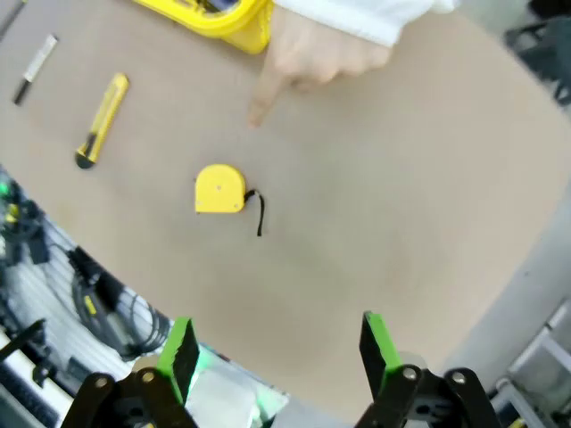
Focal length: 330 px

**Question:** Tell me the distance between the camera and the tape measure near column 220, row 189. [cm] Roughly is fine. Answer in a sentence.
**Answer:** Looking through the camera, the tape measure near column 220, row 189 is about 34 centimeters away.

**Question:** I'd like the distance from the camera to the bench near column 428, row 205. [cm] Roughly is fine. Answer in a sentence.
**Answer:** From the viewpoint of this photo, the bench near column 428, row 205 is 33 centimeters away.

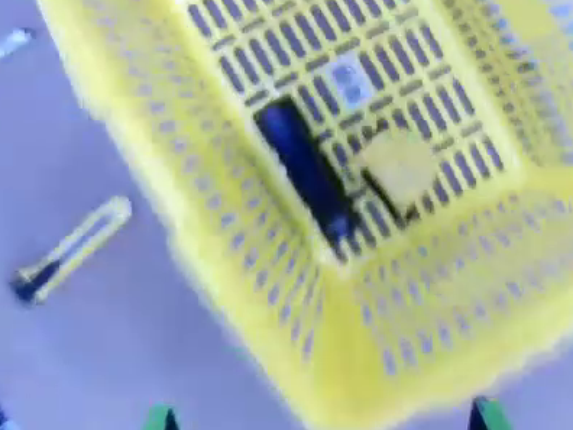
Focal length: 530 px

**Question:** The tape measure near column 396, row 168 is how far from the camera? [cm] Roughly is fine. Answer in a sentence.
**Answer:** The distance from the camera to the tape measure near column 396, row 168 is 34 centimeters.

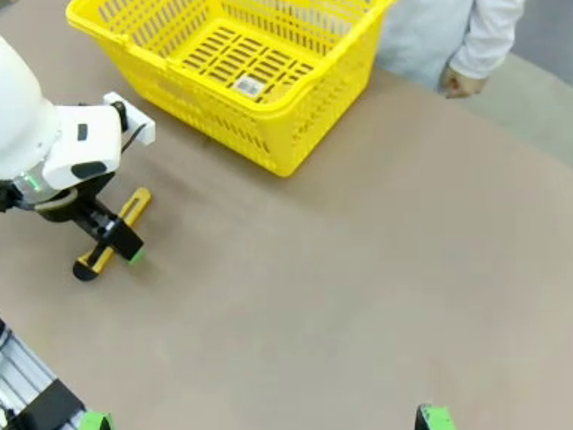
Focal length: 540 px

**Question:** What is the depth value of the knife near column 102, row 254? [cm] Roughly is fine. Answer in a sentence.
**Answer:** In camera coordinates, the knife near column 102, row 254 has a depth of 62 centimeters.

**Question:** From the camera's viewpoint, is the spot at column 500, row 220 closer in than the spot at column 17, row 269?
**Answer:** Yes.

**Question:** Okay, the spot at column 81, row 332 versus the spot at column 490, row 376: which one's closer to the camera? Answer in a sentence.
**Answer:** Looking at the spot at column 81, row 332 and the spot at column 490, row 376, what sits nearer the lens is the spot at column 490, row 376.

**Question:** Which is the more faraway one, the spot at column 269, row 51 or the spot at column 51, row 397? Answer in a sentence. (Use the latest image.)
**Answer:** Seen from the camera, of the spot at column 269, row 51 and the spot at column 51, row 397 the further one is the spot at column 269, row 51.

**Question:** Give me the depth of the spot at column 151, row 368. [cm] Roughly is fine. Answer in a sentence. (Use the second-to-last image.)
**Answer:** The depth of the spot at column 151, row 368 is 40 centimeters.

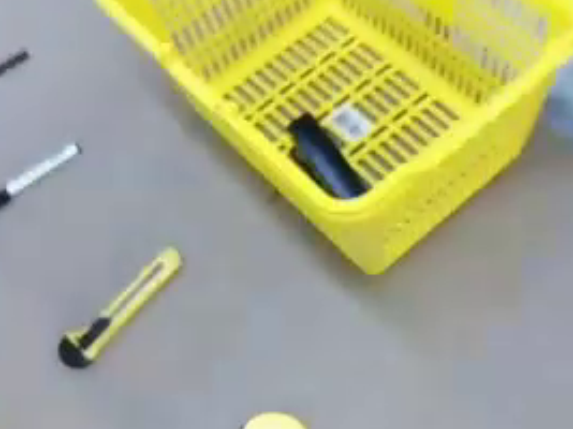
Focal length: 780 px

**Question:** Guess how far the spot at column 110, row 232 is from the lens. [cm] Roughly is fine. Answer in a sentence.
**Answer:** The camera is separated from the spot at column 110, row 232 by 74 centimeters.

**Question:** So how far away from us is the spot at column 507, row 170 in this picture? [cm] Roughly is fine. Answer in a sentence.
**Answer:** The range from the camera to the spot at column 507, row 170 is 68 centimeters.

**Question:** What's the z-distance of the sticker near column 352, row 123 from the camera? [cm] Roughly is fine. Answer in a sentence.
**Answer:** Seen from the camera, the sticker near column 352, row 123 lies at a depth of 69 centimeters.

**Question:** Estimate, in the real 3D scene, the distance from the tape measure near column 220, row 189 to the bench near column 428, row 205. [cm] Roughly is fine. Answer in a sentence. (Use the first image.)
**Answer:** The Euclidean distance from the tape measure near column 220, row 189 to the bench near column 428, row 205 measures 23 centimeters.

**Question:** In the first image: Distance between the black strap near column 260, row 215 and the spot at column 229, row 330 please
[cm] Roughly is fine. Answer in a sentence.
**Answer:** The vector from the black strap near column 260, row 215 to the spot at column 229, row 330 has a length of 16 centimeters.

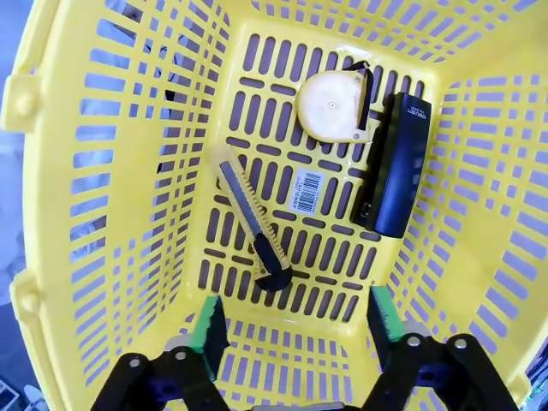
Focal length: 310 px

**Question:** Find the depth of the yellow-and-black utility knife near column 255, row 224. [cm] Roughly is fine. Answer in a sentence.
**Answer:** The z-distance from the camera to the yellow-and-black utility knife near column 255, row 224 is 27 centimeters.

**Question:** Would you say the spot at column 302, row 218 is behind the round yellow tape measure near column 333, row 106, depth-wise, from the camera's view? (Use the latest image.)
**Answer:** Yes.

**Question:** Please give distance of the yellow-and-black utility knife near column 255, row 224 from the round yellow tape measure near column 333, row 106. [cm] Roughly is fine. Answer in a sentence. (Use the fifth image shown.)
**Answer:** The estimated distance from the round yellow tape measure near column 333, row 106 to the yellow-and-black utility knife near column 255, row 224 is 12 centimeters.

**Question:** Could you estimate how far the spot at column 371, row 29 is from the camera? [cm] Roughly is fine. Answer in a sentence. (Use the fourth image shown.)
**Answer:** The camera sees the spot at column 371, row 29 at a depth of 75 centimeters.

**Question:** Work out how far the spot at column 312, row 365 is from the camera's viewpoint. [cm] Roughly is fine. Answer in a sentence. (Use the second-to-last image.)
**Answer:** In camera coordinates, the spot at column 312, row 365 has a depth of 65 centimeters.

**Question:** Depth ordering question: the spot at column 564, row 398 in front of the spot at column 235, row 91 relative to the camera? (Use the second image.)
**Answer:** No.

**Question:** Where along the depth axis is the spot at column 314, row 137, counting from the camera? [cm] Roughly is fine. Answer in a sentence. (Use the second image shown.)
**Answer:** The distance between the lens and the spot at column 314, row 137 is 35 centimeters.

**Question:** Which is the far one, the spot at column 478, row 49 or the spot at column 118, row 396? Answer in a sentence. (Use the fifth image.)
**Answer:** Checking the spot at column 478, row 49 against the spot at column 118, row 396, the farther from the camera turns out to be the spot at column 478, row 49.

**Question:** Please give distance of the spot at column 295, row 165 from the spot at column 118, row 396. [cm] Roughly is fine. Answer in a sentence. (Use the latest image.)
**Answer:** Measured in 3D, the distance from the spot at column 295, row 165 to the spot at column 118, row 396 is 23 centimeters.

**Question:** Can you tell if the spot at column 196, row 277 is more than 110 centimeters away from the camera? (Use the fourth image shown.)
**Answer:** No.

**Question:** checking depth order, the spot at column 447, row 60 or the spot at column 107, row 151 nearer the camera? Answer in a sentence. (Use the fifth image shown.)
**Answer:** Between the spot at column 447, row 60 and the spot at column 107, row 151, the lens is nearest to the spot at column 107, row 151.

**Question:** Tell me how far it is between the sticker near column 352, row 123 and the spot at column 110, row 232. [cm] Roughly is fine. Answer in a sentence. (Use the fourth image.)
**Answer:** The direct distance between the sticker near column 352, row 123 and the spot at column 110, row 232 works out to 25 centimeters.

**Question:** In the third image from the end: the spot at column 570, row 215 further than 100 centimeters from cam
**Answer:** No.

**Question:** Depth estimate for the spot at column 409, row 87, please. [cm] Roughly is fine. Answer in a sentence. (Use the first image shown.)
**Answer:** Along the camera's viewing axis, the spot at column 409, row 87 is 31 centimeters out.

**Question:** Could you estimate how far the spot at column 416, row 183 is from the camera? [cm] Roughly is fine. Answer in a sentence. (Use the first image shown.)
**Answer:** Measured from the camera, the spot at column 416, row 183 is 33 centimeters away.

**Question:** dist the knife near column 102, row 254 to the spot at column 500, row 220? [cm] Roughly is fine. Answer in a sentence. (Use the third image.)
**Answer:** A straight line from the knife near column 102, row 254 to the spot at column 500, row 220 would be 47 centimeters long.

